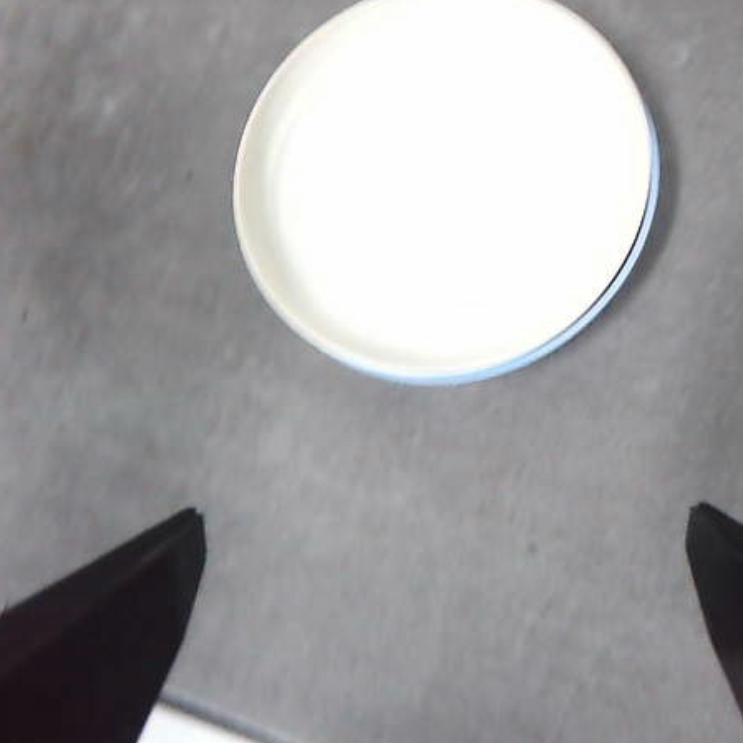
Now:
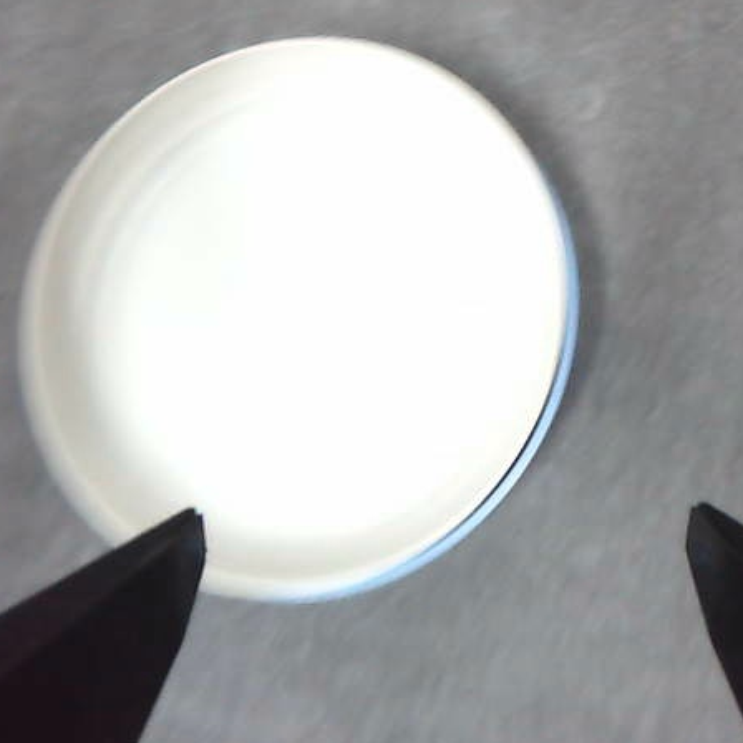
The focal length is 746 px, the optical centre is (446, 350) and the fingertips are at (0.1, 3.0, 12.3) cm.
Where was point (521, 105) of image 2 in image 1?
[624, 52]
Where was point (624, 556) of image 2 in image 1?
[677, 387]
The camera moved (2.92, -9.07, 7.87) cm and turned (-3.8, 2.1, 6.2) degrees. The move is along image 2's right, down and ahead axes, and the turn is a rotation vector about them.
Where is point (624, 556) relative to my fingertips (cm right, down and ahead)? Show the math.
Match in image 1: (677, 387)
Lens distortion: small
Corrected for the turn = (677, 387) rotated by (3.8, -2.1, -6.2) degrees = (647, 314)
Shift in y = 314 - 556 = -242 px
Pixels from centre = 314 - 350 = -36 px
Depth = (focal length × move down - pixels from centre × move ahead) / shift = (746 × (-9.07) - (-36) × 7.87) / (-242) = (-6766.22 - (-283.32)) / (-242) = -6482.9 / (-242) = 26.8 cm
Right of the camera = (x - centre x) × depth / focal length = (624 - 446) × 26.8 / 746 = 6.4 cm
Down from the camera = (y - centre y) × depth / focal length = (556 - 350) × 26.8 / 746 = 7.4 cm
From the fingertips = (right, down, depth) - fingertips = (6.4, 7.4, 26.8) - (0.1, 3.0, 12.3) = (6.3, 4.4, 14.5) cm
Is that point where the fingertips would close? no
